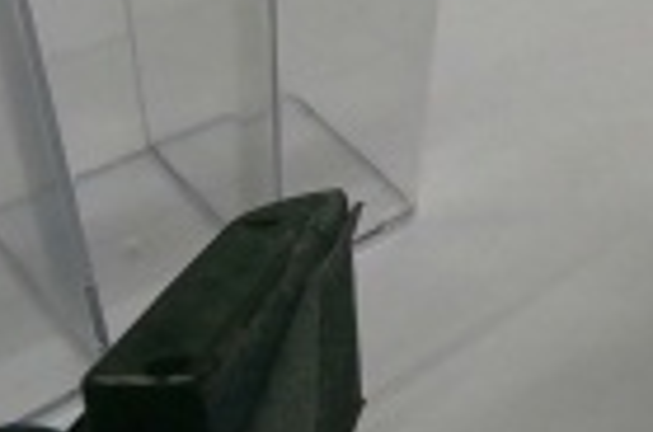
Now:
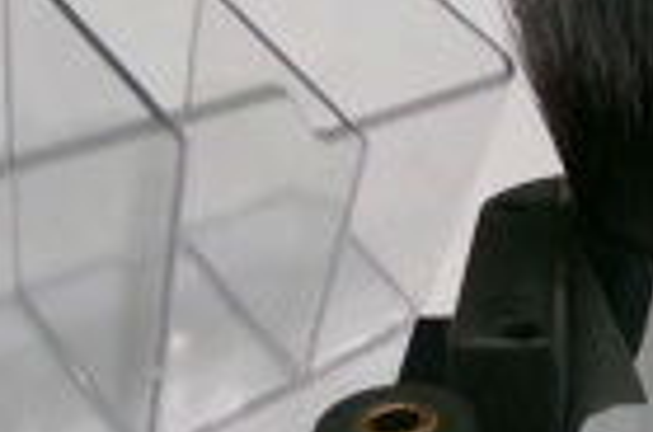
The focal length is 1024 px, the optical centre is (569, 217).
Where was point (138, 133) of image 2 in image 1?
out of view
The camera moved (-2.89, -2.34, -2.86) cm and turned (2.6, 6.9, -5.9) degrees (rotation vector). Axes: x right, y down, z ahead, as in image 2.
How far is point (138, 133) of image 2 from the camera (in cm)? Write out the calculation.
Match in image 1: out of view, so can't triangulate
Estimated depth ≈ 15.5 cm
